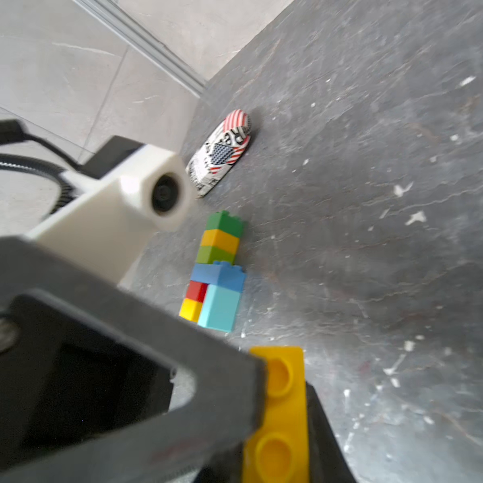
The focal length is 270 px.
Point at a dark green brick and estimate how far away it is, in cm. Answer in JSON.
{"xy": [222, 222], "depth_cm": 30.5}
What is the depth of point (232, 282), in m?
0.28
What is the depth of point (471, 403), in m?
0.12
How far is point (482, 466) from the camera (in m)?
0.12
